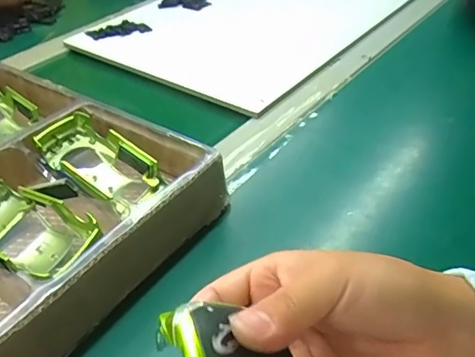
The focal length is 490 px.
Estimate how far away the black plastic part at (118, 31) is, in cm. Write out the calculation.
Edge pixels: (85, 34), (146, 24)
True size ≈ 8.3 cm
Apparent size = √((146 - 85)² + (34 - 24)²) = 62 px
Depth = focal length · true size / apparent size = 490 · 8.3 / 62 = 65.6 cm
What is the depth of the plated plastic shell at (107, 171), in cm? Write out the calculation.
Edge pixels: (48, 126), (148, 196)
True size ≈ 10.2 cm
Apparent size = √((148 - 48)² + (196 - 126)²) = 122 px
Depth = focal length · true size / apparent size = 490 · 10.2 / 122 = 41.0 cm
